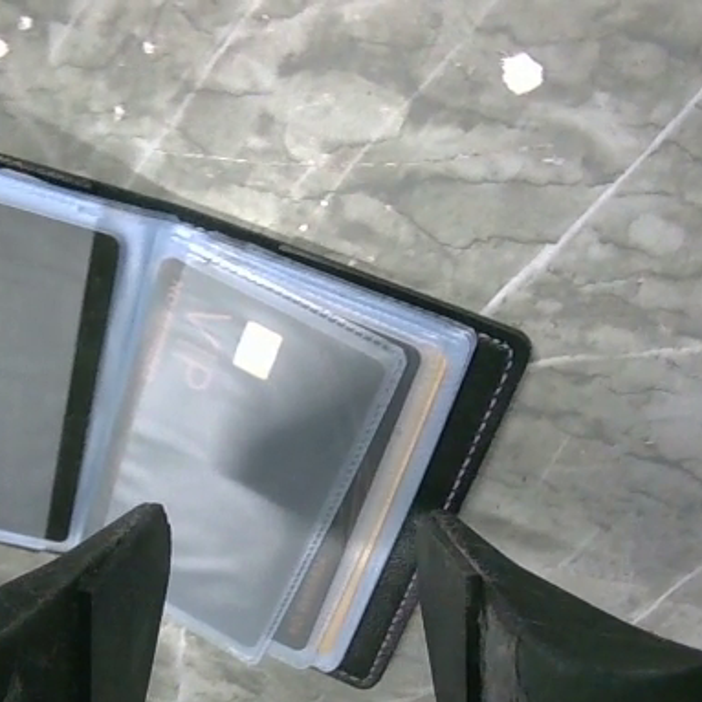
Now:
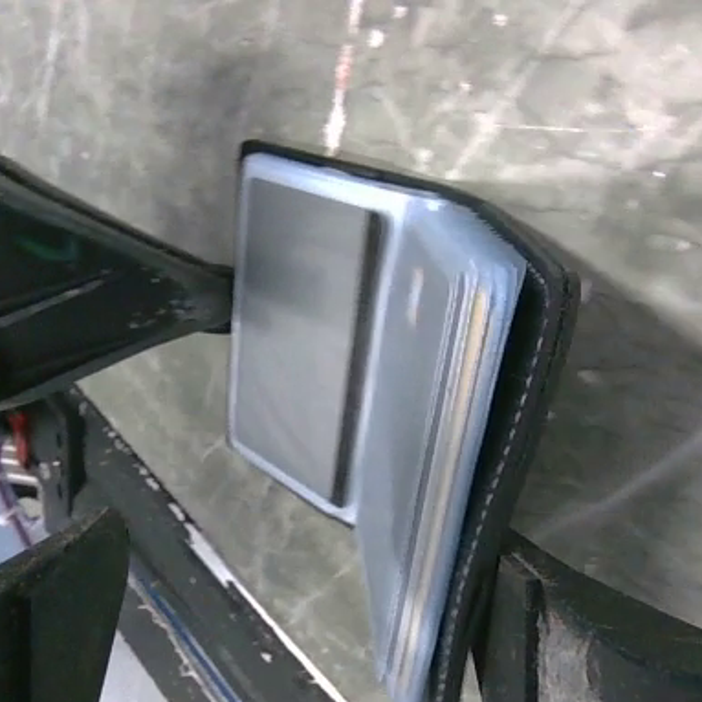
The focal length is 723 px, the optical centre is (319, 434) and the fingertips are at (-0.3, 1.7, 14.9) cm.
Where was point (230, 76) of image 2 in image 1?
out of view
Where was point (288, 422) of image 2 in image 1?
out of view
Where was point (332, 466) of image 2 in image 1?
[48, 501]
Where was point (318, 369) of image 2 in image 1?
[11, 400]
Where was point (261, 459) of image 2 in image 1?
out of view
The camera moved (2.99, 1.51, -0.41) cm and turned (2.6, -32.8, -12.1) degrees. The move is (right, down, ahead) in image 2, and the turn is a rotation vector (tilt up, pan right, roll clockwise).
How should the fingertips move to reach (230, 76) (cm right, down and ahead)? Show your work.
Match in image 1: out of view, so can't triangulate
Depth ≈ 21.8 cm
Right of the camera = (x − centre x) × depth ÷ focal length = (230 − 319) × 21.8 ÷ 723 = -2.7 cm
Down from the camera = (y − centre y) × depth ÷ focal length = (76 − 434) × 21.8 ÷ 723 = -10.8 cm
Offset = (right, down, depth) − fingertips = (-2.7, -10.8, 21.8) − (-0.3, 1.7, 14.9) = (-2.4, -12.5, 6.9) cm
Between the fingers? no
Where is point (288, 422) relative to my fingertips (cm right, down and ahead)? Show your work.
Match in image 1: out of view, so can't triangulate
Depth ≈ 22.0 cm
Right of the camera = (x − centre x) × depth ÷ focal length = (288 − 319) × 22.0 ÷ 723 = -0.9 cm
Down from the camera = (y − centre y) × depth ÷ focal length = (422 − 434) × 22.0 ÷ 723 = -0.4 cm
Offset = (right, down, depth) − fingertips = (-0.9, -0.4, 22.0) − (-0.3, 1.7, 14.9) = (-0.6, -2.1, 7.1) cm
Between the fingers? no
